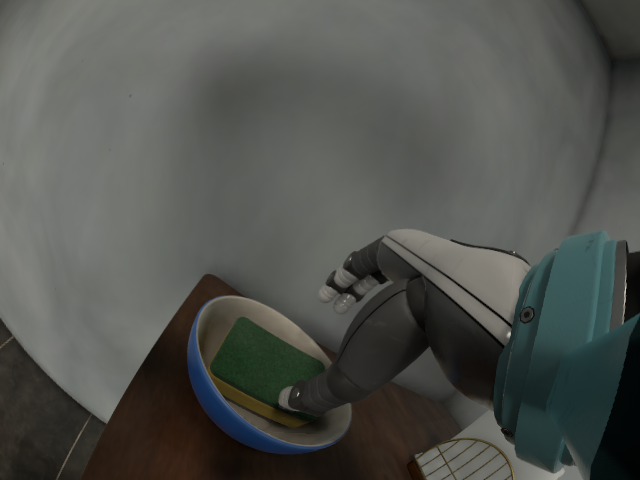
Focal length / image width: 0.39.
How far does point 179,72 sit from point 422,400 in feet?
2.660

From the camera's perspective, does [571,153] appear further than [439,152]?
Yes

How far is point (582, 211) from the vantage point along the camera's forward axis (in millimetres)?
463

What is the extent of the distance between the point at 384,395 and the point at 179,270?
419 mm

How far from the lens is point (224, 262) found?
0.359m

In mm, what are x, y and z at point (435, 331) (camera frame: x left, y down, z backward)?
(-34, 27, -64)

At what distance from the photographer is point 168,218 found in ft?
1.080

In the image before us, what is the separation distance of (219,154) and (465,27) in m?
0.539

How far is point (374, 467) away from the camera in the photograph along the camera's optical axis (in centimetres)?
19.4

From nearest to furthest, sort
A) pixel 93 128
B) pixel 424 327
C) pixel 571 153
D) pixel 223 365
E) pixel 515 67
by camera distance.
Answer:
pixel 424 327 → pixel 223 365 → pixel 93 128 → pixel 515 67 → pixel 571 153

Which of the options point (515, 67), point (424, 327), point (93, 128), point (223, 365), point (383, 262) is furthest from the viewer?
point (515, 67)

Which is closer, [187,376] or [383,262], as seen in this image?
[383,262]

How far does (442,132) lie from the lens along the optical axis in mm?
356

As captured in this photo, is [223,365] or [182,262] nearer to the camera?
[223,365]

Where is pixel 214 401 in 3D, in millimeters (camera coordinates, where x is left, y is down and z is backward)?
(58, 89, -107)

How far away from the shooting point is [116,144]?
0.931ft

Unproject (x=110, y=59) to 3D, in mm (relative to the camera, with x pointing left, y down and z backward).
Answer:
(371, -319, -236)

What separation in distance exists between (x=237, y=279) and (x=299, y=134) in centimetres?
23.8

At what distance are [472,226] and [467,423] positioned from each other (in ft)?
1.700

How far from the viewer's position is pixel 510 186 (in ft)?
1.318

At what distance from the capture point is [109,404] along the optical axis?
1.325ft

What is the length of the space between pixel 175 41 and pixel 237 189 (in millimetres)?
283

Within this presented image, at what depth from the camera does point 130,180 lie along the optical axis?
0.304 metres
